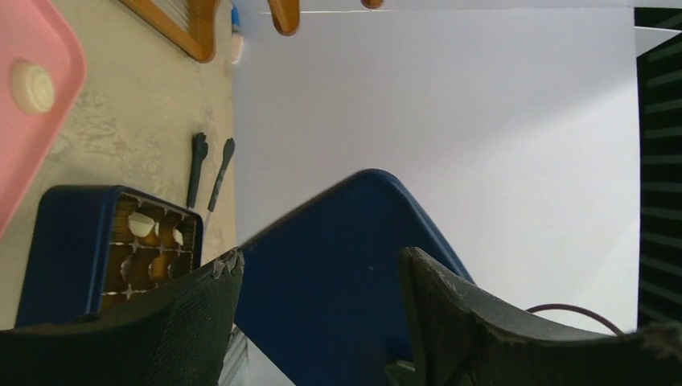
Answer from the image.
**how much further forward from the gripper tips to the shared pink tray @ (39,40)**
0.192 meters

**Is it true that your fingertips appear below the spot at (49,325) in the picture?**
no

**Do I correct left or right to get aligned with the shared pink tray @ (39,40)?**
left

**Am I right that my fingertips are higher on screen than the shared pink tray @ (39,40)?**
no

